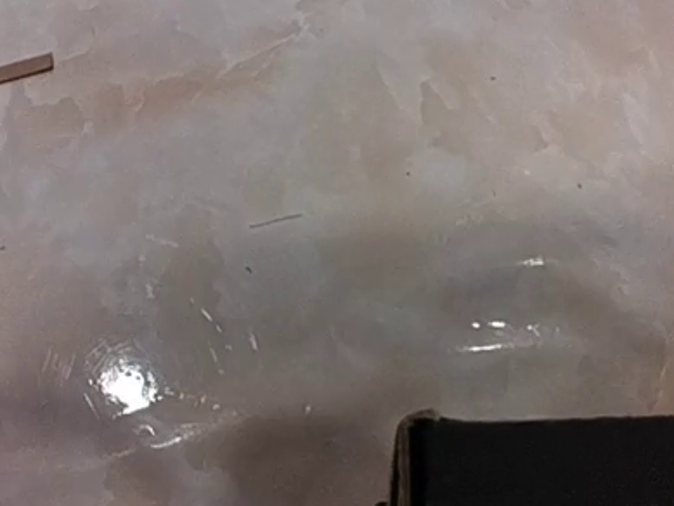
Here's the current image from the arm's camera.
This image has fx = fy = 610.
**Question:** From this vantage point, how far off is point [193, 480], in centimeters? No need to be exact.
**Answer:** 12 centimeters.

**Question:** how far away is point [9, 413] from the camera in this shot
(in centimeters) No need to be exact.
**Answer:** 12 centimeters.

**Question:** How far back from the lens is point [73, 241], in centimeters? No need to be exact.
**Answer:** 13 centimeters.

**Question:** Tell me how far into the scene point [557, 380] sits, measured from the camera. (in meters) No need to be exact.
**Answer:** 0.14 meters.

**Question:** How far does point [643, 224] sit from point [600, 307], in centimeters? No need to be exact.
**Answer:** 3 centimeters.

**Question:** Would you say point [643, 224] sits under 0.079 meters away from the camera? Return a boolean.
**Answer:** False

